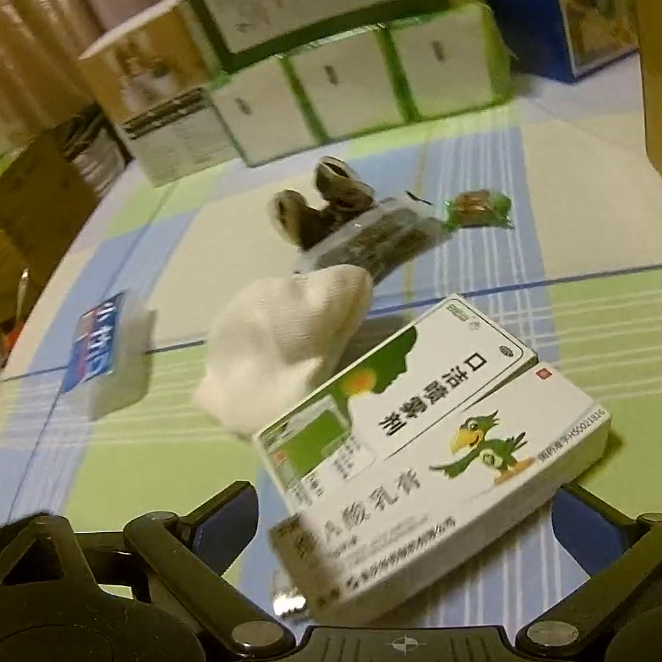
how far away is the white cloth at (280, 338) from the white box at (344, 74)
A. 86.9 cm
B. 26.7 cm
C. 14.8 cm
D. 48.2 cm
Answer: B.
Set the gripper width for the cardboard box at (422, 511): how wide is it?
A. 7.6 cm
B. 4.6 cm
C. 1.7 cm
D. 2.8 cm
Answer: B.
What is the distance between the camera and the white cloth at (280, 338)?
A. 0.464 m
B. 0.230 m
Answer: B.
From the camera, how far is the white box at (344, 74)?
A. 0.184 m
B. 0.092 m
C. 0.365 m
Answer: C.
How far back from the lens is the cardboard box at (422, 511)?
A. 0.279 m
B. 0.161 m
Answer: B.
